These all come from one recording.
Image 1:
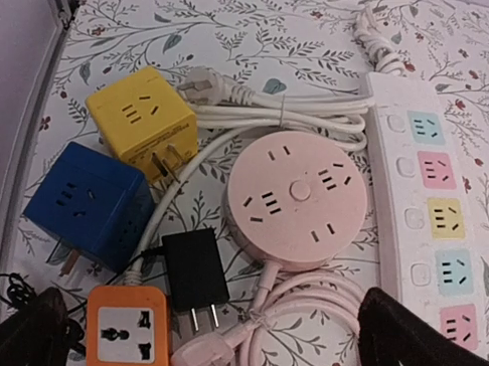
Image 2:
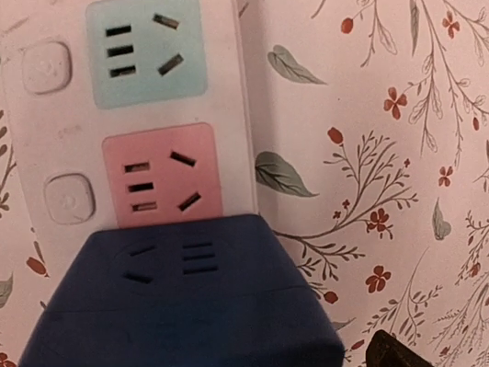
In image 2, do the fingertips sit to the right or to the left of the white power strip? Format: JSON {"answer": "right"}
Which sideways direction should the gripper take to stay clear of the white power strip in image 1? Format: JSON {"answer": "left"}
